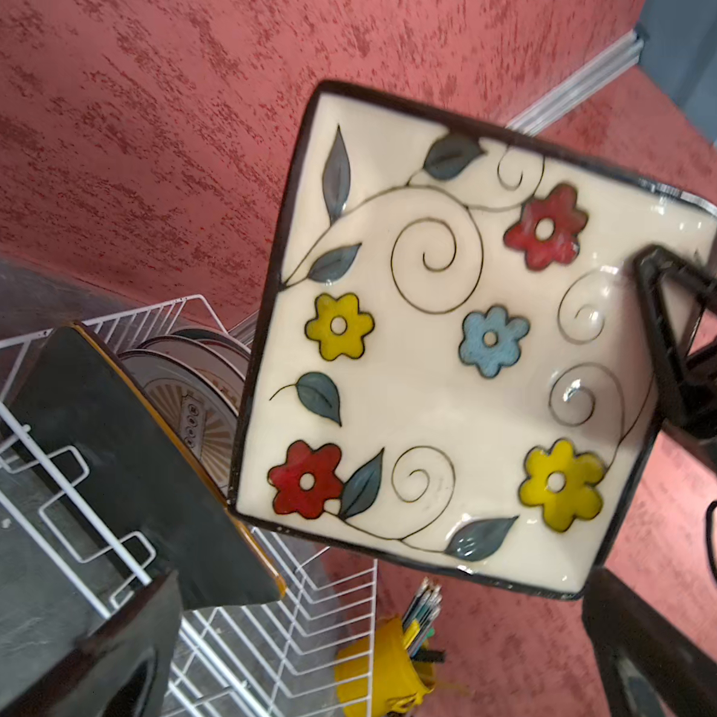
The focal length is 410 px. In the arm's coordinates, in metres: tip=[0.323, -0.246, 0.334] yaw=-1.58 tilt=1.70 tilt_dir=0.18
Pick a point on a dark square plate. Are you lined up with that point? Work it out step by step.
Dark square plate: pixel (134, 451)
Spot straight below the gripper: left of the picture
Offset right in the picture ~ -0.051 m (as if seen from straight overhead; perspective puts the point's pixel right of the landing spot)
Offset up in the picture ~ 0.151 m
Picture right, in the arm's axes = (cos(yaw), sin(yaw)) = (cos(-1.58), sin(-1.58)) = (-0.009, -1.000)
Picture up, in the arm's axes = (-sin(yaw), cos(yaw)) = (1.000, -0.009)
Move = offset right * picture right + offset up * picture up = -0.051 * (-0.009, -1.000) + 0.151 * (1.000, -0.009) = (0.151, 0.050) m
New position = tip + move = (0.323, -0.246) + (0.151, 0.050) = (0.474, -0.196) m
Length of the move = sqrt(0.151**2 + 0.050**2) = 0.159 m
Lined up (within 0.02 m)? 0.159 >= 0.02, so no
